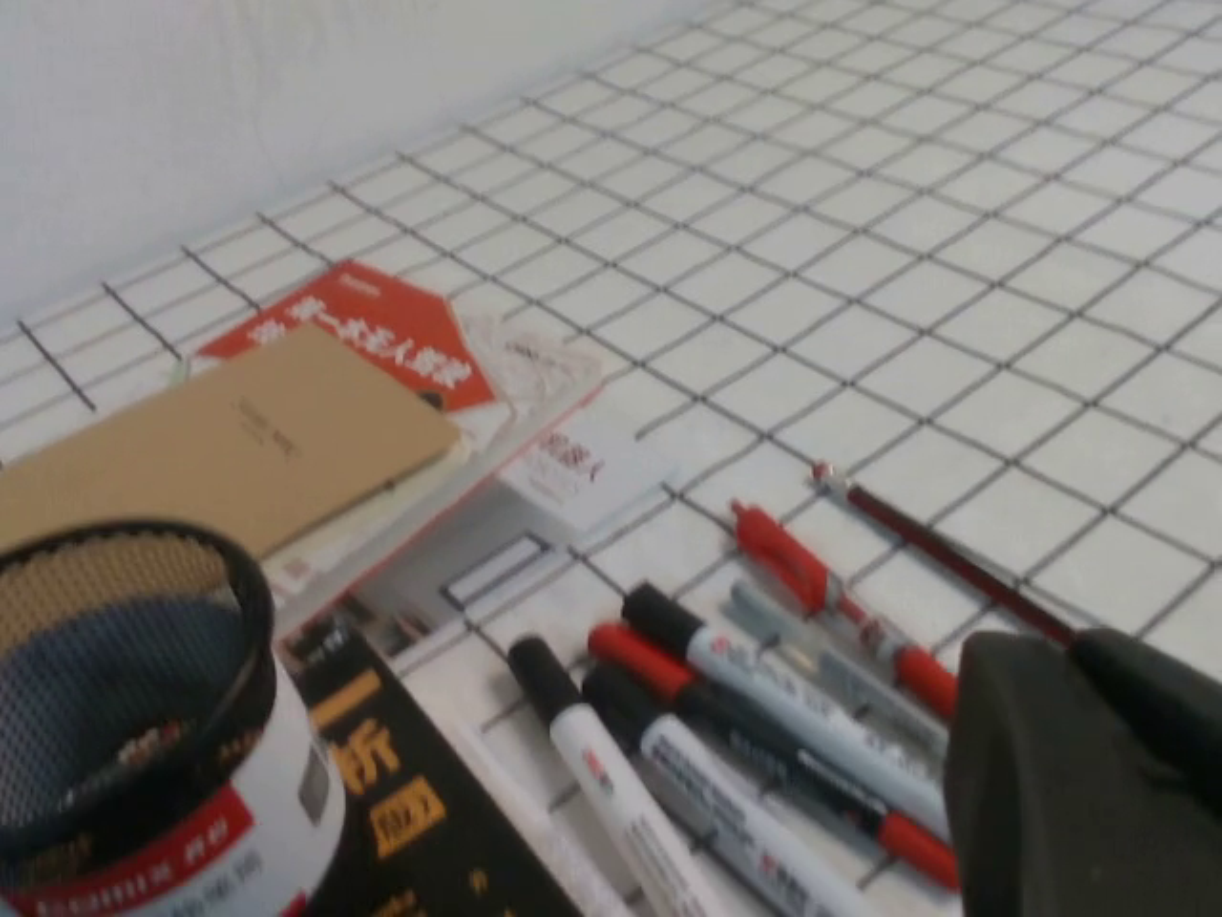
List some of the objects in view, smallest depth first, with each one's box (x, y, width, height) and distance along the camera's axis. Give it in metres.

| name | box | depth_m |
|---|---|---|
| black mesh pen holder | [0, 522, 275, 372] | 0.295 |
| black book | [286, 619, 294, 298] | 0.305 |
| white marker with black cap | [582, 663, 294, 254] | 0.309 |
| white marker with black cap | [508, 636, 216, 281] | 0.321 |
| white marker with black cap | [622, 583, 327, 258] | 0.345 |
| red and black marker | [588, 623, 371, 267] | 0.351 |
| gray pen | [727, 581, 222, 179] | 0.391 |
| red pen | [731, 502, 226, 218] | 0.407 |
| brown notebook | [0, 327, 460, 231] | 0.458 |

